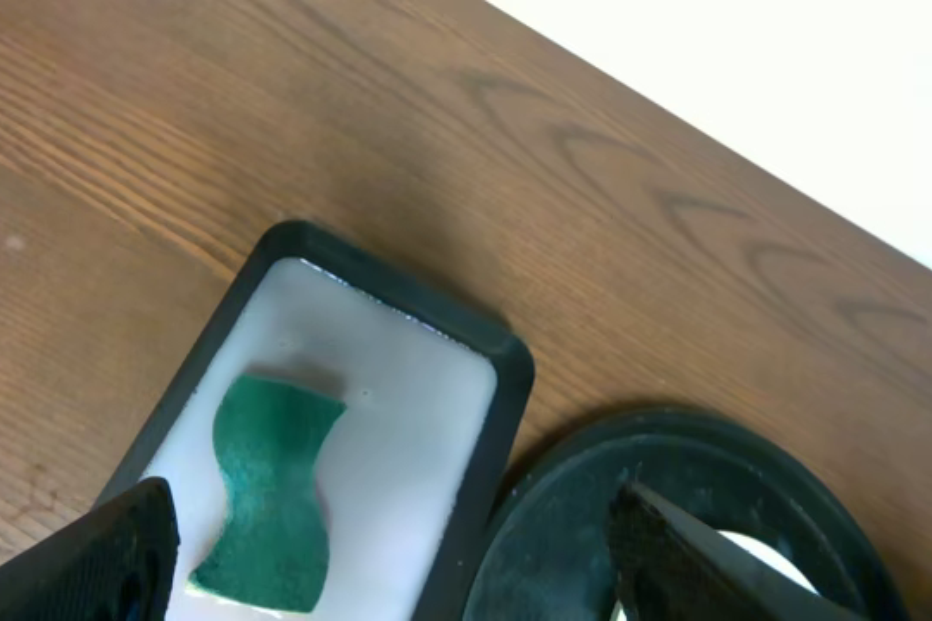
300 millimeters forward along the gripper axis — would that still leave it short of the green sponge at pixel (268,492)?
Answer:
no
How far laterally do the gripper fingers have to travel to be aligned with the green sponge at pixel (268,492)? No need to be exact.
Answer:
65 millimeters to the left to line up with the green sponge at pixel (268,492).
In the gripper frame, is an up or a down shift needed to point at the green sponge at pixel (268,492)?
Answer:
In the gripper's frame, the vertical direction toward the green sponge at pixel (268,492) is down.
